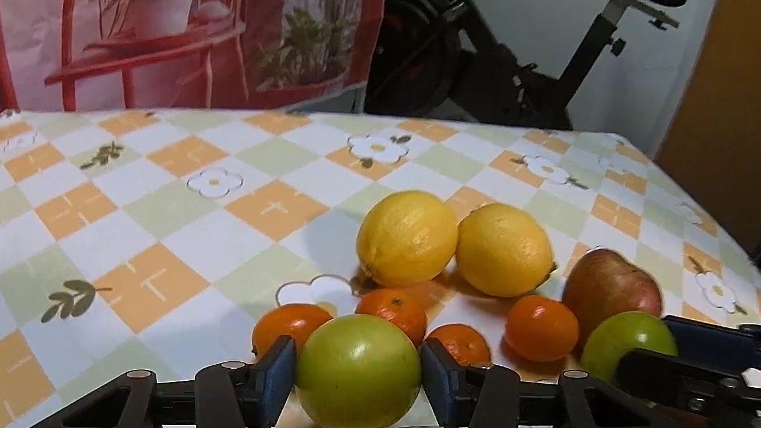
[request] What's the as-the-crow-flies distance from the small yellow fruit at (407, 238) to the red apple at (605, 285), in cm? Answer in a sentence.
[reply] The red apple at (605, 285) lies at a distance from the small yellow fruit at (407, 238) of about 11.6 centimeters.
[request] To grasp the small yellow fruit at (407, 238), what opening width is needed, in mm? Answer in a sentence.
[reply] The width across the small yellow fruit at (407, 238) works out to 62 millimeters.
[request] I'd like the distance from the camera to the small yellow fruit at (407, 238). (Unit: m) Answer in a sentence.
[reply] In camera coordinates, the small yellow fruit at (407, 238) has a depth of 0.234 meters.
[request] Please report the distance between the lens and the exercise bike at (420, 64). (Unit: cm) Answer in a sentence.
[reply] The range from the camera to the exercise bike at (420, 64) is 128.1 centimeters.
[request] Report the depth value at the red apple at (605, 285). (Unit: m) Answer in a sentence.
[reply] From the viewpoint of this photo, the red apple at (605, 285) is 0.210 meters away.
